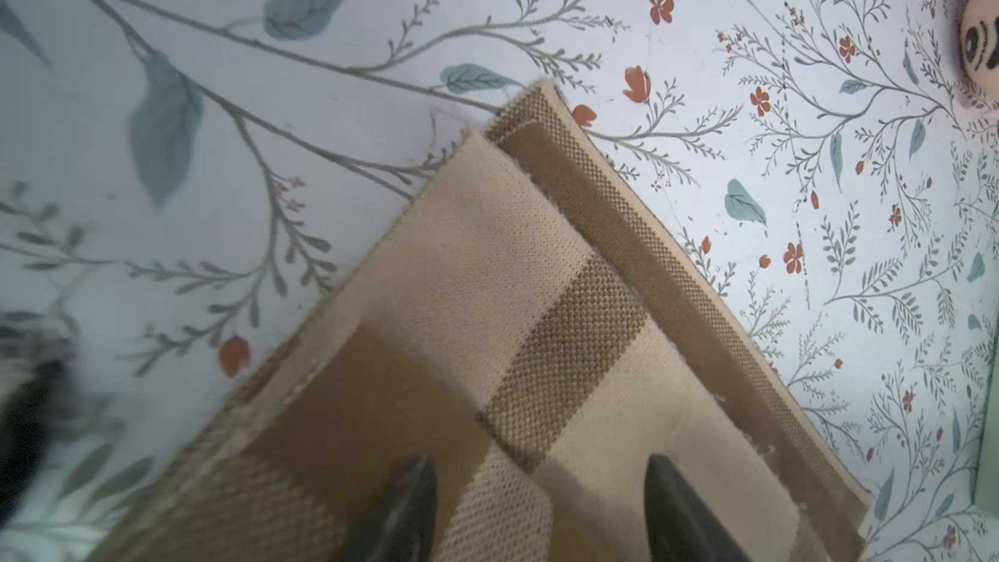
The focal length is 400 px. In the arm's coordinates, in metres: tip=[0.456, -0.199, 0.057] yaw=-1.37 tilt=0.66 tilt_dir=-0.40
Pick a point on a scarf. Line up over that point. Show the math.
Scarf: pixel (499, 297)
Going straight down, the gripper lands at: (505, 426)
Offset right in the picture ≈ -0.001 m
Offset up in the picture ≈ 0.038 m
Picture right, in the arm's axes = (cos(yaw), sin(yaw)) = (cos(-1.37), sin(-1.37)) = (0.199, -0.980)
Picture up, in the arm's axes = (-sin(yaw), cos(yaw)) = (0.980, 0.199)
Move = offset right × picture right + offset up × picture up = -0.001 × (0.199, -0.980) + 0.038 × (0.980, 0.199) = (0.037, 0.009) m
Target = tip + move = (0.456, -0.199) + (0.037, 0.009) = (0.493, -0.190) m
Length of the move = √(0.037² + 0.009²) = 0.038 m
Lined up to begin with (within 0.02 m)? 0.038 ≥ 0.02, so no
